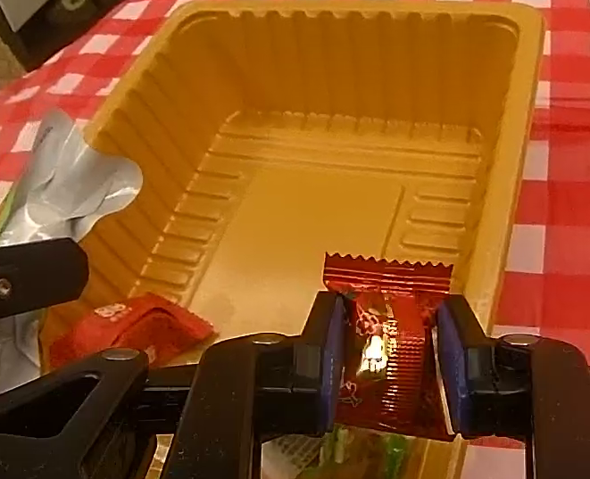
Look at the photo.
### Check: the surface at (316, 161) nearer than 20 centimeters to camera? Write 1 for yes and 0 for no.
0

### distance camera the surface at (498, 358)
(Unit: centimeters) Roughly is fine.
Relative to the camera, the surface at (498, 358) sits at a depth of 10 centimeters.

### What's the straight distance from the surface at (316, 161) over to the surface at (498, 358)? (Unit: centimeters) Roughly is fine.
Measured point to point, the surface at (316, 161) and the surface at (498, 358) are 28 centimeters apart.

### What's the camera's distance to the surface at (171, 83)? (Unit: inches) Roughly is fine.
The range from the camera to the surface at (171, 83) is 15 inches.

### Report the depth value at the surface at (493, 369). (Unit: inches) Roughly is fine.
In this image, the depth of the surface at (493, 369) is roughly 4 inches.

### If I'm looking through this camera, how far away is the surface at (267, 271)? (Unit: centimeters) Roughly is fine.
The z-distance from the camera to the surface at (267, 271) is 33 centimeters.

